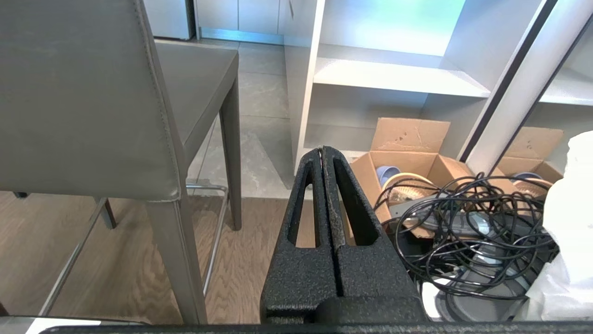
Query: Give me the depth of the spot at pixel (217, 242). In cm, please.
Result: ~93.7 cm
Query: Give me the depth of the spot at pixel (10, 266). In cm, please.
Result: ~81.2 cm
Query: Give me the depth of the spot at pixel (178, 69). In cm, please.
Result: ~50.8 cm
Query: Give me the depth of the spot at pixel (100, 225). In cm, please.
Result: ~94.6 cm
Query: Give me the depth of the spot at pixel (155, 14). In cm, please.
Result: ~232.0 cm
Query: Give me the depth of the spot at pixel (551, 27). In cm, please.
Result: ~77.2 cm
